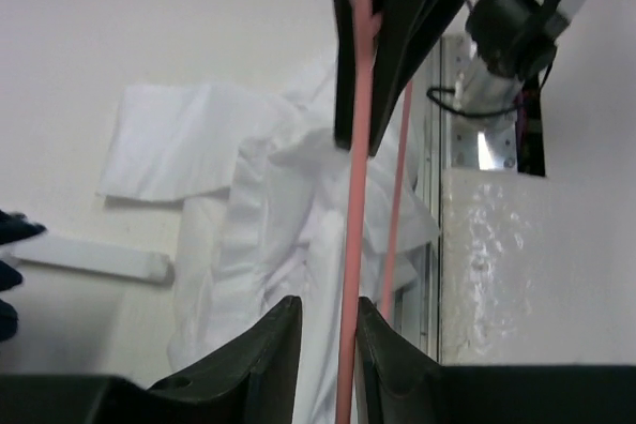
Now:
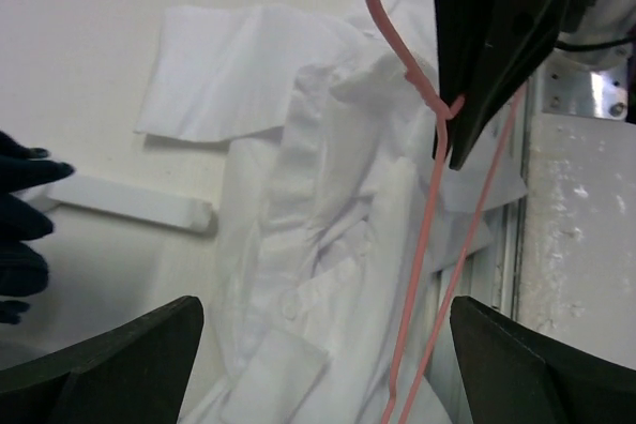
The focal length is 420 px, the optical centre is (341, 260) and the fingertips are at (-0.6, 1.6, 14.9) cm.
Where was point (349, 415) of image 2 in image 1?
out of view
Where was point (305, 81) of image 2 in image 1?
[247, 151]
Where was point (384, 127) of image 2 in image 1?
[317, 185]
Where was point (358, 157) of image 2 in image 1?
[295, 211]
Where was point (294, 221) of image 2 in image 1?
[243, 267]
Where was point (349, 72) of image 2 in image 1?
[283, 143]
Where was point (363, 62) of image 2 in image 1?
[295, 135]
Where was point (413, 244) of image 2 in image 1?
[345, 282]
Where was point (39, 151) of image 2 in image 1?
[19, 216]
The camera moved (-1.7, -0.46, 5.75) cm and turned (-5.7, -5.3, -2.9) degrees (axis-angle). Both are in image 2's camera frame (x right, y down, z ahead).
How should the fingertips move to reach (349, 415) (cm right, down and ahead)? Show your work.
In image 1: out of view, so can't triangulate
Depth: about 30.6 cm
Right of the camera = (x - centre x) * depth / focal length = (349 - 341) * 30.6 / 420 = 0.6 cm
Down from the camera = (y - centre y) * depth / focal length = (415 - 260) * 30.6 / 420 = 11.3 cm
Offset = (right, down, depth) - fingertips = (0.6, 11.3, 30.6) - (-0.6, 1.6, 14.9) = (1.2, 9.7, 15.7) cm
Between the fingers? no
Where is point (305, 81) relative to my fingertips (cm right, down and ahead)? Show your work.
In image 1: (247, 151)
Lens distortion: small
With the camera's turn undone = (247, 151) rotated by (5.7, 5.3, 2.9) degrees = (292, 103)
Parallax in y = 103 - 81 = 22 px
Pixels from centre = 103 - 260 = -157 px
Depth = (focal length * move down - pixels from centre * move ahead) / parallax = (420 * (-0.46) - (-157) * 5.75) / 22 = (-193.2 - (-902.75)) / 22 = 709.55 / 22 = 32.3 cm
Right of the camera = (x - centre x) * depth / focal length = (305 - 341) * 32.3 / 420 = -2.8 cm
Down from the camera = (y - centre y) * depth / focal length = (81 - 260) * 32.3 / 420 = -13.8 cm
Offset = (right, down, depth) - fingertips = (-2.8, -13.8, 32.3) - (-0.6, 1.6, 14.9) = (-2.2, -15.4, 17.4) cm
Between the fingers? no
